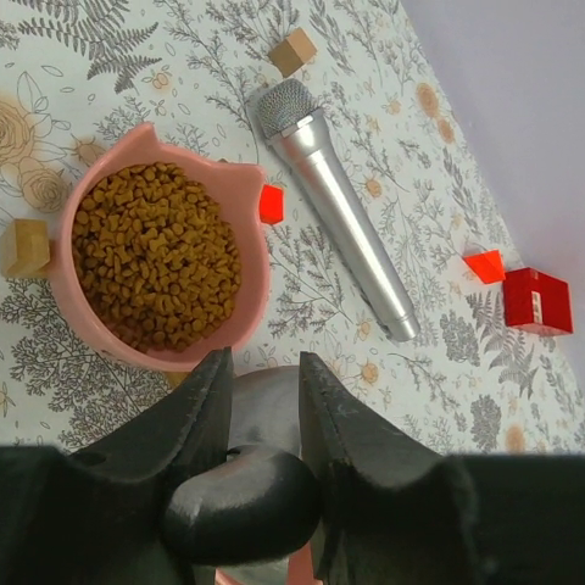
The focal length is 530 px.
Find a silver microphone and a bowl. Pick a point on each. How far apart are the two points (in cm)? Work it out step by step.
Silver microphone: pixel (293, 121), depth ≈ 38.4 cm
Bowl: pixel (232, 179), depth ≈ 31.3 cm
Difference across the image ≈ 7.1 cm
Depth difference = 38.4 − 31.3 = 7.1 cm
Total distance = √(difference across the image² + depth difference²) = √(7.1² + 7.1²) = 10.0 cm
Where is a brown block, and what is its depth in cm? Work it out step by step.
Position in the image: (293, 54)
Opposite edges: (275, 66), (309, 39)
Span in pixels = √((309 − 275)² + (66 − 39)²) = 43 px
Actual span ≈ 3.6 cm
Distance from the camera = focal length × actual span ÷ span in pixels = 530 × 3.6 ÷ 43 = 44.4 cm
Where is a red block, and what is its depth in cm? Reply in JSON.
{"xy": [536, 293], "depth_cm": 58.7}
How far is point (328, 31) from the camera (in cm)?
49.2
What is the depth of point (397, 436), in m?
0.09
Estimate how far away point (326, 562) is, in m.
0.09
